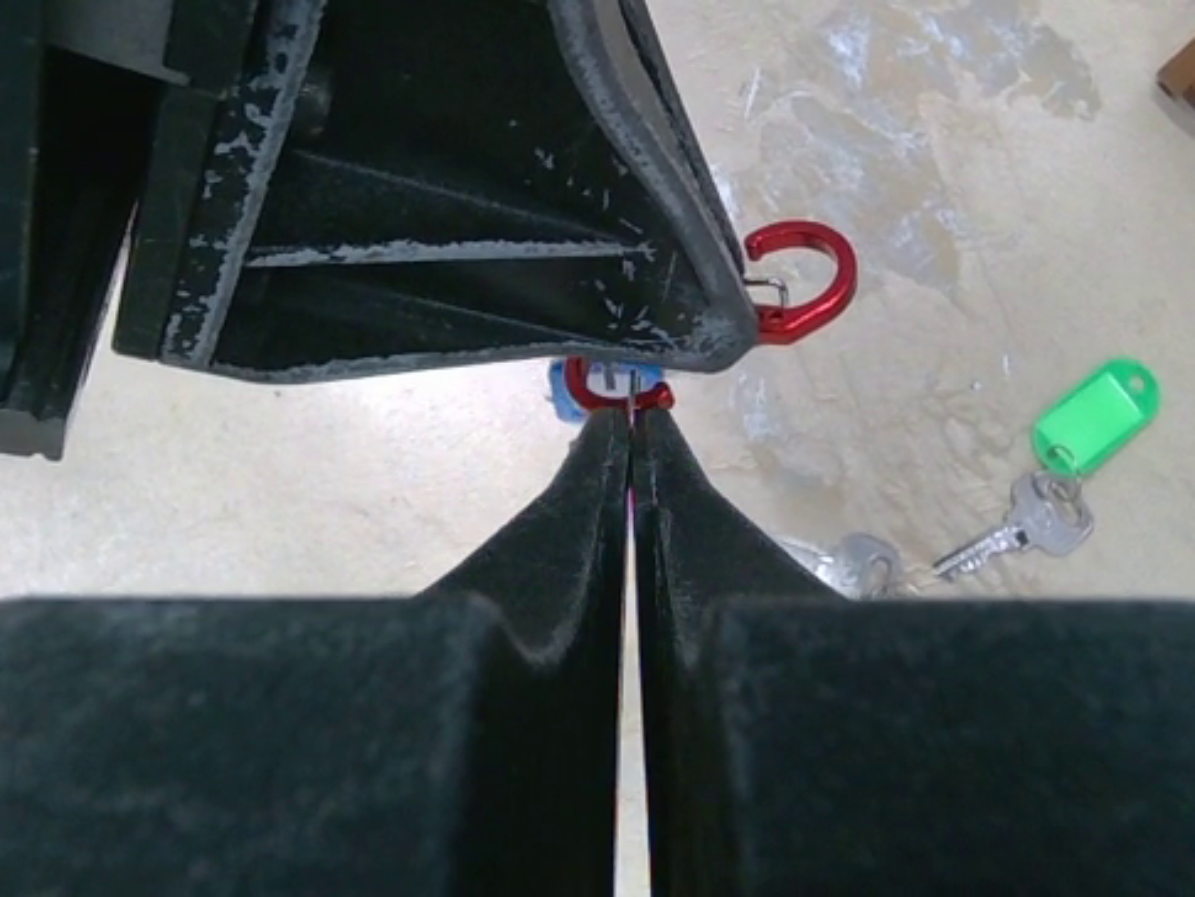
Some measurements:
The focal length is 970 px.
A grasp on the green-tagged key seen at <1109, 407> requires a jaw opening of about 22 mm.
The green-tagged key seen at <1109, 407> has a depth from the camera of 305 mm.
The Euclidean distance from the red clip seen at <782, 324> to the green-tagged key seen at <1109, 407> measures 203 mm.
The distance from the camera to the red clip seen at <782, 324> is 150 mm.
